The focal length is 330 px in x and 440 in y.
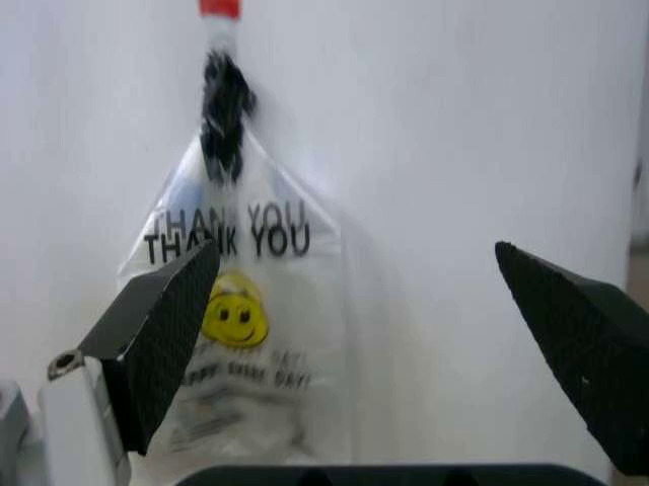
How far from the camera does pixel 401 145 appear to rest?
1.381ft

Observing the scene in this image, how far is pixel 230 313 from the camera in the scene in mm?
456

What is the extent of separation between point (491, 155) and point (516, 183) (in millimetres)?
41

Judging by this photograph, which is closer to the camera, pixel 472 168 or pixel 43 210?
pixel 472 168

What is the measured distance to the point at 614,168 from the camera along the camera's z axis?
1.274 feet

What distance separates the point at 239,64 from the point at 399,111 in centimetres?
21.6

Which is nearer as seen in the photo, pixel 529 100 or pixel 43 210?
pixel 529 100

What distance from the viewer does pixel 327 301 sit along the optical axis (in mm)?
404

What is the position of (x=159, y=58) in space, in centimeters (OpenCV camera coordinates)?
(-22.4, -19.6, 45.4)

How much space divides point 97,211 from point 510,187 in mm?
584

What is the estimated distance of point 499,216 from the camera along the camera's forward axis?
0.414 meters

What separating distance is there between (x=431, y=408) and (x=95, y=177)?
0.553 m

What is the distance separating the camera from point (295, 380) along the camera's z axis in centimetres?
42.8

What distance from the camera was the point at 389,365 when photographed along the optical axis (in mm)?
459

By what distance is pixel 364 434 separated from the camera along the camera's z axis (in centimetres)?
47.7

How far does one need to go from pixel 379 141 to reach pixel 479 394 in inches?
11.39

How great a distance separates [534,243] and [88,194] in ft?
2.074

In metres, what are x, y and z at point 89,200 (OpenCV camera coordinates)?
(-0.353, -0.052, 0.499)

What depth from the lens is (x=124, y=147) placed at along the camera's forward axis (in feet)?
1.572

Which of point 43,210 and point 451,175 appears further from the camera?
point 43,210

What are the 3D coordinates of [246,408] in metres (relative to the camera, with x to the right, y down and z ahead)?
(-0.107, 0.176, 0.473)
